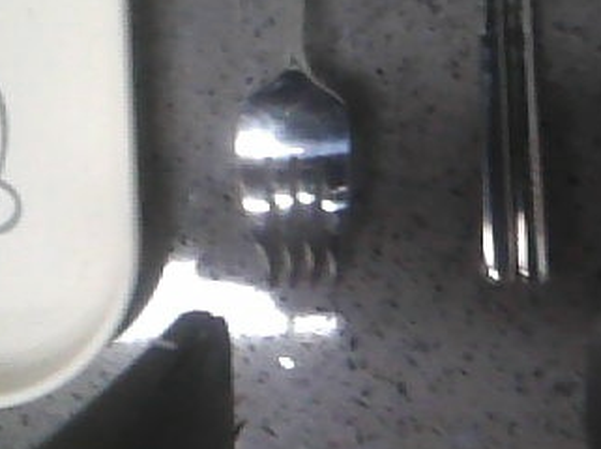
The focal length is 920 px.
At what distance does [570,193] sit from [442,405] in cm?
5.7

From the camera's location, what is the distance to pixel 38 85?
21.4 cm

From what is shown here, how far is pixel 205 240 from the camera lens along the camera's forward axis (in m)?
0.216

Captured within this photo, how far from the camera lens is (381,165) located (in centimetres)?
21.1

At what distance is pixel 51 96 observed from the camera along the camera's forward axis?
21.4cm

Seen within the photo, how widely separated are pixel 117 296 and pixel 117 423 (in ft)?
0.402

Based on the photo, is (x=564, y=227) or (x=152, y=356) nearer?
(x=152, y=356)

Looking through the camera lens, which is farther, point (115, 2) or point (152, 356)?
point (115, 2)

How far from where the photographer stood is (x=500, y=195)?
209mm

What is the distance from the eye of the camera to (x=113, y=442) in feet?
0.288

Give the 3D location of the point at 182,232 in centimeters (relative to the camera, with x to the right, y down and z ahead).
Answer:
(-2.7, 0.2, 21.6)

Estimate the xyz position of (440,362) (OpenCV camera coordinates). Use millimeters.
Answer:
(32, 32, 215)

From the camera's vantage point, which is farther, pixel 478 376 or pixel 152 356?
pixel 478 376

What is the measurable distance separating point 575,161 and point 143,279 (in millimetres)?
103

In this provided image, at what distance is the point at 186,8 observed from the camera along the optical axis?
0.210 m

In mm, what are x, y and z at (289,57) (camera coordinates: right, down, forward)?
(-3, -38, 209)

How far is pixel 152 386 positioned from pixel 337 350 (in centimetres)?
12.3

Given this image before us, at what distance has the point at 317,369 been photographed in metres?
0.218

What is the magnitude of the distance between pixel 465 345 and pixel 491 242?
0.024 m

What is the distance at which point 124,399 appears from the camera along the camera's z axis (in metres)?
0.095
